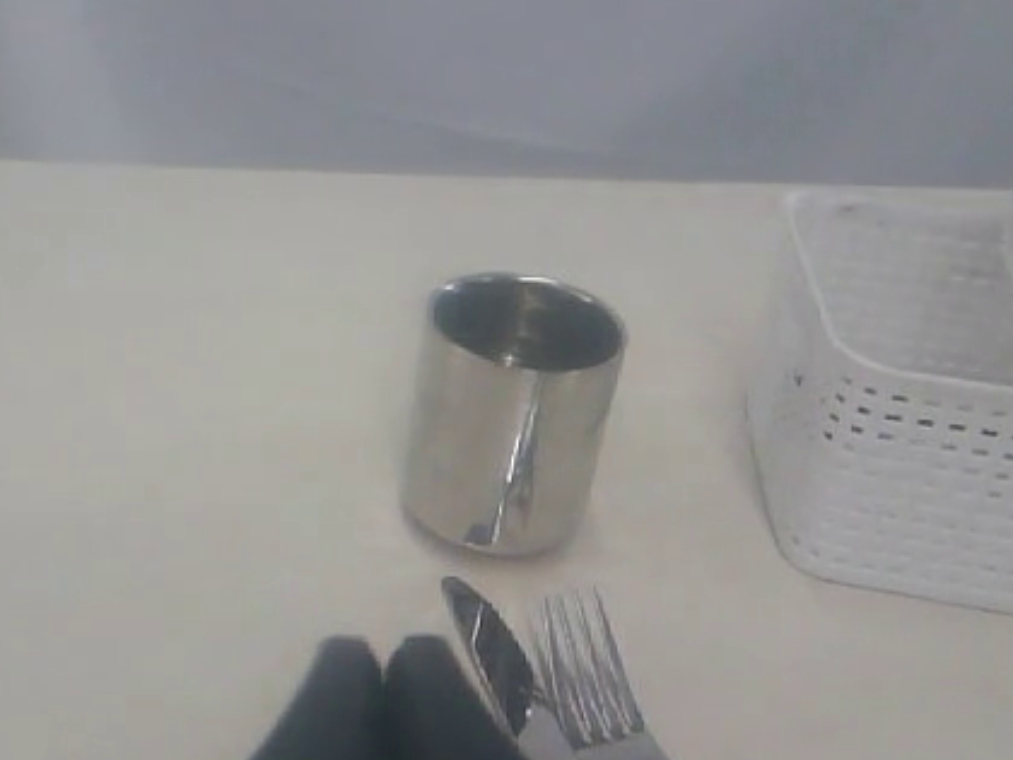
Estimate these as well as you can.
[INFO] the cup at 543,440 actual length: 9.7 cm
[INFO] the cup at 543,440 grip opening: 6.4 cm
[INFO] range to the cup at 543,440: 38.5 cm
